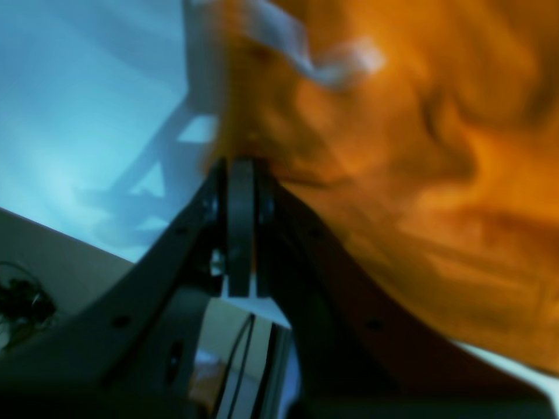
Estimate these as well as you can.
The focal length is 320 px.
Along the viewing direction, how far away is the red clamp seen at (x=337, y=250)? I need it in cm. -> There isn't a red clamp in this view.
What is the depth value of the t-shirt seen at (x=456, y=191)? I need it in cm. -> Approximately 12.8 cm.
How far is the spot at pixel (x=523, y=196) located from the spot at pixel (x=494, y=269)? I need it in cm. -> That's roughly 3.0 cm.
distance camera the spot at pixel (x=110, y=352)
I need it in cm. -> About 4.8 cm.
